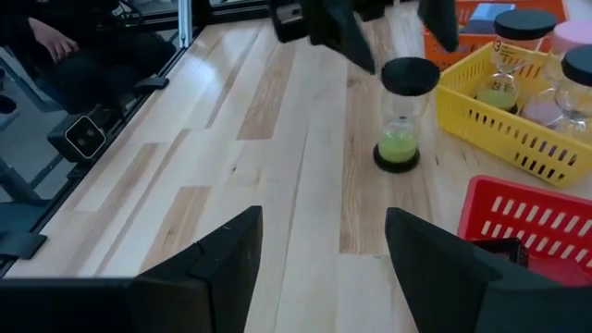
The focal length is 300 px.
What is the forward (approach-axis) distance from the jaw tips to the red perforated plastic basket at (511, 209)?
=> 9.1 cm along the approach axis.
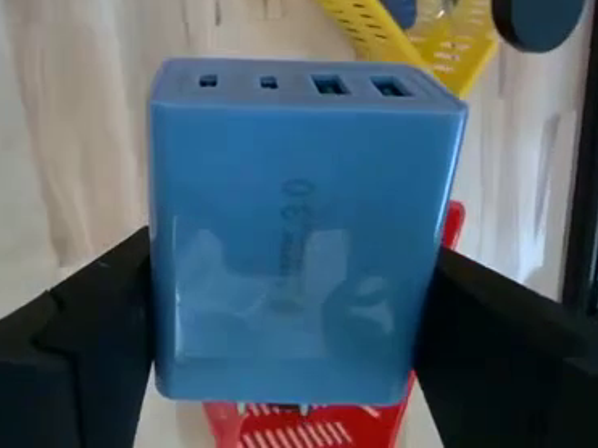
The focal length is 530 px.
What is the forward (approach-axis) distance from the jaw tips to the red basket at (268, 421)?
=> 12.4 cm along the approach axis.
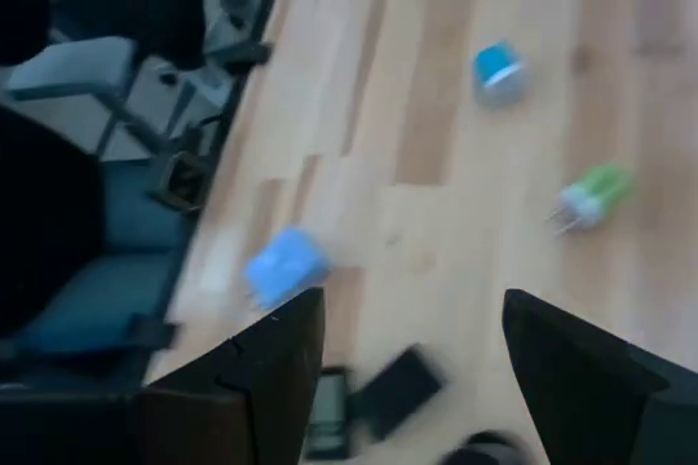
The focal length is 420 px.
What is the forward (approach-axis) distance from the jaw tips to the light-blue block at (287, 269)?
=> 19.9 cm along the approach axis.
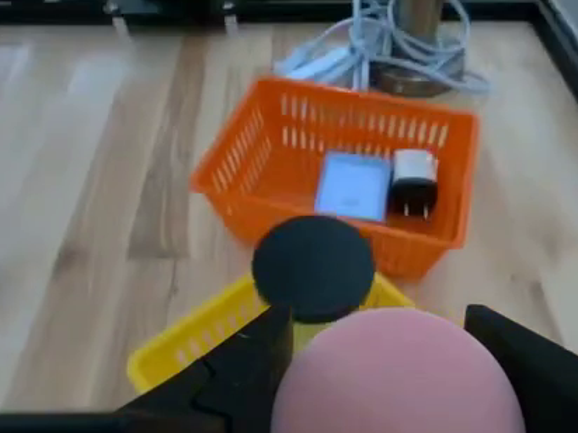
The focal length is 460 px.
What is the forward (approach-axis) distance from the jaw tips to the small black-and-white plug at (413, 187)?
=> 19.2 cm along the approach axis.
